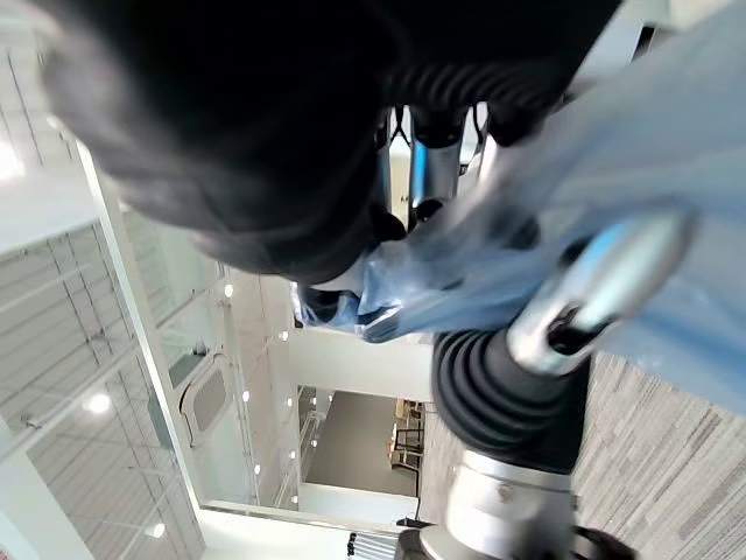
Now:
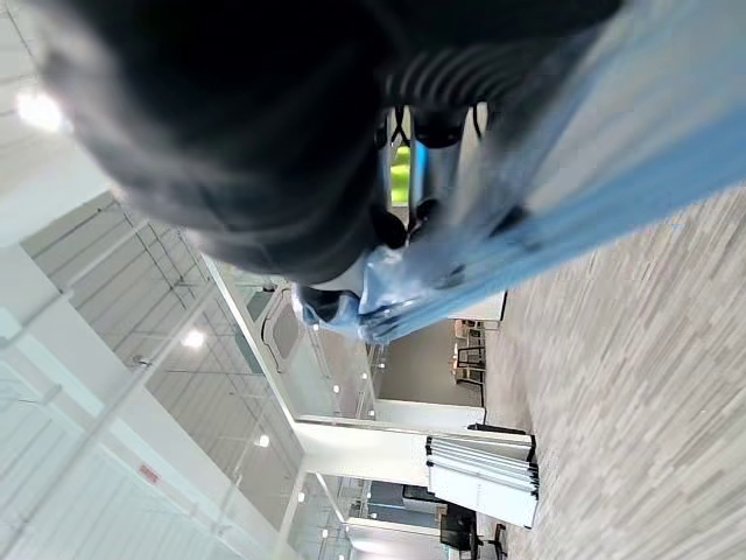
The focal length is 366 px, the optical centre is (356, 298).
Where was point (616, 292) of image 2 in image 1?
hidden
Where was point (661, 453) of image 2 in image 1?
out of view
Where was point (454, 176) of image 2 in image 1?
on the gripper
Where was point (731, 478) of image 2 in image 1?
out of view
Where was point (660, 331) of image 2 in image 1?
hidden
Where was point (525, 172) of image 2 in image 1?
moved
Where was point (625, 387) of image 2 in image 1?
hidden
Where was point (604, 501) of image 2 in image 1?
out of view
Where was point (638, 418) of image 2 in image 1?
hidden
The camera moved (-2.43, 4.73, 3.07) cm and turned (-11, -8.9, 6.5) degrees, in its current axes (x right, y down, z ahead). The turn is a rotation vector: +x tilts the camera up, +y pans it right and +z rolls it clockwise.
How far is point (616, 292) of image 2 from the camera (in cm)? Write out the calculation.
In image 1: hidden, so can't triangulate
Estimated depth ~ 172.7 cm
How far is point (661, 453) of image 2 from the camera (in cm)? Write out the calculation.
In image 1: out of view, so can't triangulate
Estimated depth ~ 133.3 cm
